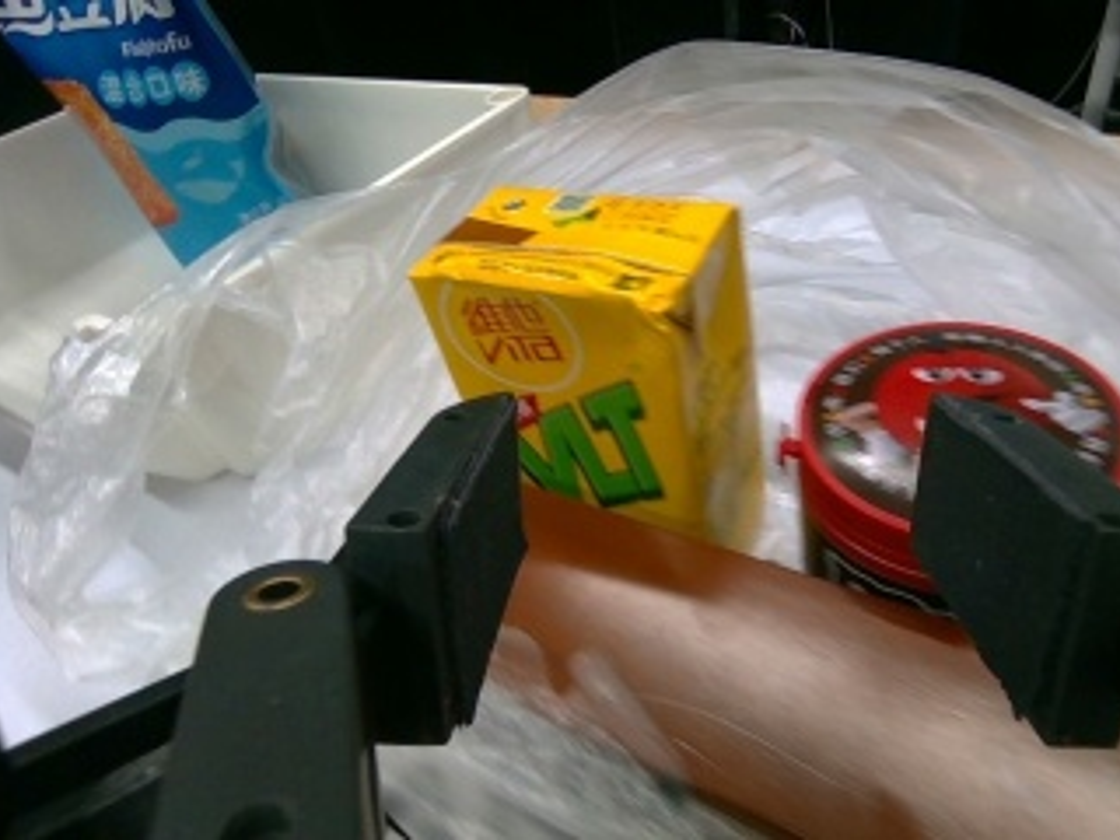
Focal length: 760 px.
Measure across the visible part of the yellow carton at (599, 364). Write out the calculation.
True size ≈ 7.4 cm
Opposite edges: (443, 352), (754, 376)
Apparent size = √((754 − 443)² + (376 − 352)²) = 312 px
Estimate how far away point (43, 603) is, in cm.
20.3
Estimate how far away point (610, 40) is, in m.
1.44
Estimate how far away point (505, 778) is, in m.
0.13
